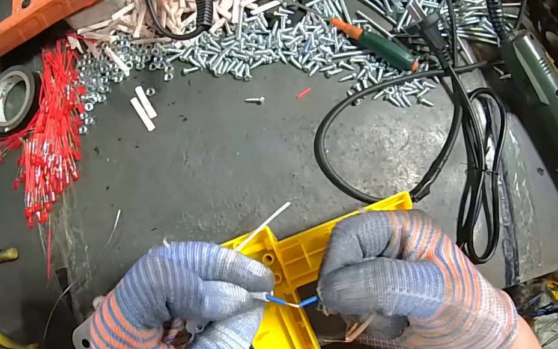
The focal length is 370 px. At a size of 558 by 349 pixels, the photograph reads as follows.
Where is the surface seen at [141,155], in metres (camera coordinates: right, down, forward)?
(-0.106, -0.017, 0.272)

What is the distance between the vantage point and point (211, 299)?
140 mm

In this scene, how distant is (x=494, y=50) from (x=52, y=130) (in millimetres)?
401

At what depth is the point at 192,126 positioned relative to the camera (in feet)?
0.913

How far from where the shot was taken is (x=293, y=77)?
286mm

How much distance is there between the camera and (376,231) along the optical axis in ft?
0.591

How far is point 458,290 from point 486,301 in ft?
0.084

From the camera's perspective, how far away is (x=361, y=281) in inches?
5.92

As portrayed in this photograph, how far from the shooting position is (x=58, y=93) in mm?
266

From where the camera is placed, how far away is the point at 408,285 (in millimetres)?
146

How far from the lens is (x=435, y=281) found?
0.149 metres

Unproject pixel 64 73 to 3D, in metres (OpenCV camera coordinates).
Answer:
(-0.180, -0.094, 0.270)

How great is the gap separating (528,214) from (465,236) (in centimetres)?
7.9

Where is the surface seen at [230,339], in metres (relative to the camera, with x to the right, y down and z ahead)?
(-0.021, 0.071, 0.148)

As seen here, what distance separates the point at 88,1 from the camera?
0.808ft
